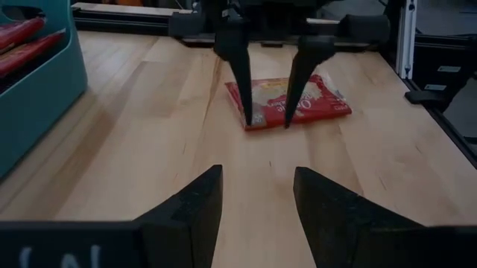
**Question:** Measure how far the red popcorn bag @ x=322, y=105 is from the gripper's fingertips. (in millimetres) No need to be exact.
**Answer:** roughly 264 mm

